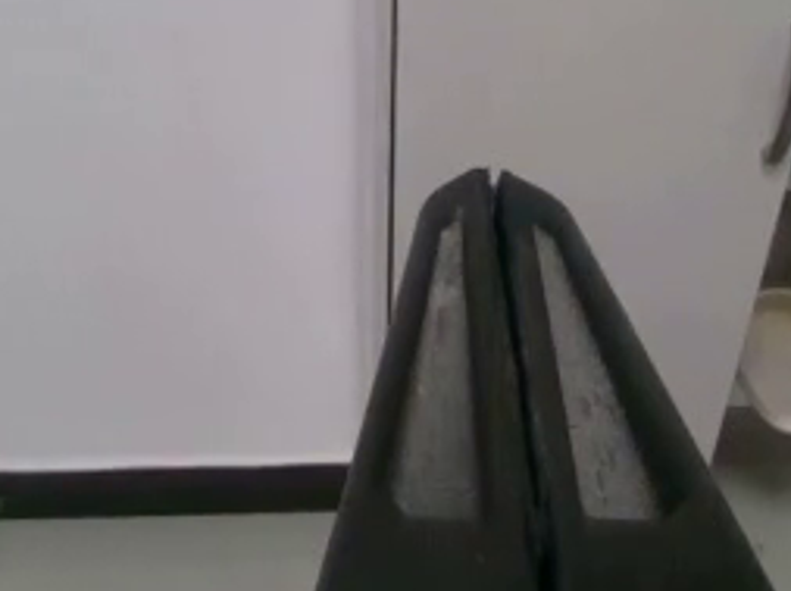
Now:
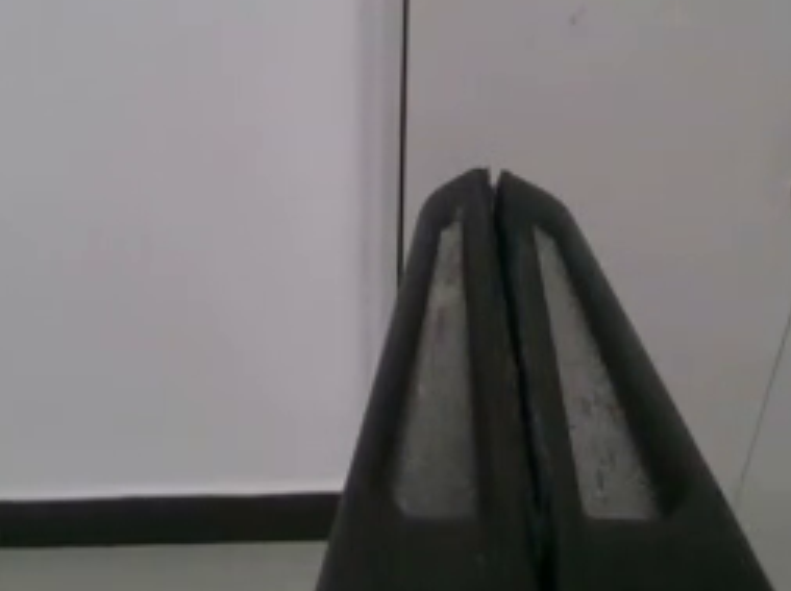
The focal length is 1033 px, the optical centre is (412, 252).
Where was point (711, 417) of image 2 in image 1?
[688, 375]
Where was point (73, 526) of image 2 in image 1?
[77, 497]
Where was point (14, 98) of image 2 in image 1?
[21, 77]
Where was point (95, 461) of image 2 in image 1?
[98, 433]
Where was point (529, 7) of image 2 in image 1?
out of view
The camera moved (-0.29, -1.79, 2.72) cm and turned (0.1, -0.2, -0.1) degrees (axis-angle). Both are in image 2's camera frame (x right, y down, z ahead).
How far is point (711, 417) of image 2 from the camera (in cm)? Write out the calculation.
In image 1: (688, 375)
Lens distortion: small
With the camera's turn undone = (688, 375) rotated by (-0.1, 0.2, 0.1) degrees = (692, 377)
Disparity in y = 377 - 417 = -40 px
Pixels from centre = 377 - 252 = 125 px
Depth = (focal length * move down - pixels from centre * move ahead) / disparity = (1033 * (-1.79) - 125 * 2.72) / (-40) = (-1849.07 - 340) / (-40) = -2189.07 / (-40) = 54.7 cm
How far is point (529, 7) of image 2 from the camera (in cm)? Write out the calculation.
In image 1: out of view, so can't triangulate
Depth ~ 40.6 cm
